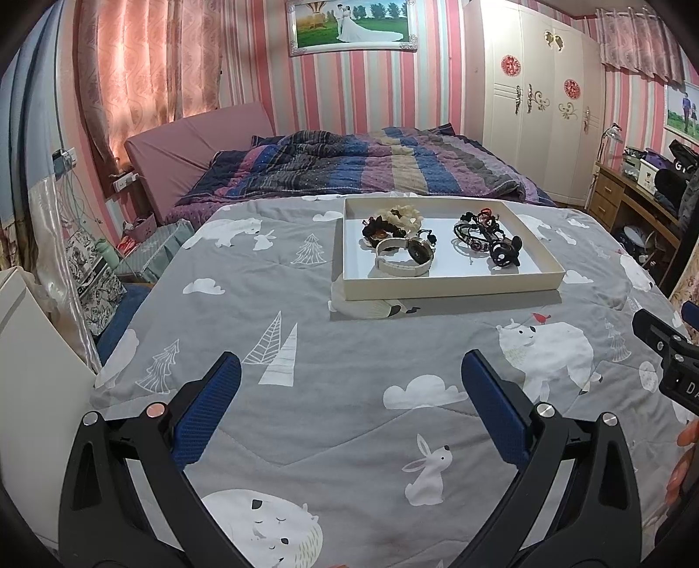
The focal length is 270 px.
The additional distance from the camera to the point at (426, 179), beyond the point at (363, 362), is 97.8 cm.
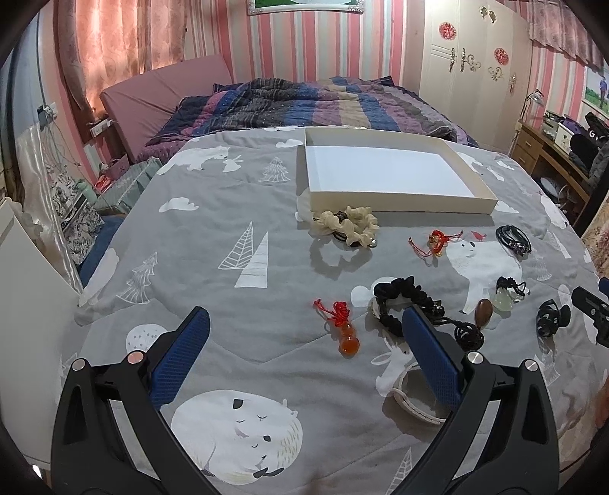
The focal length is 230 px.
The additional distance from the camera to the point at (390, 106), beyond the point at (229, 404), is 125.7 cm.
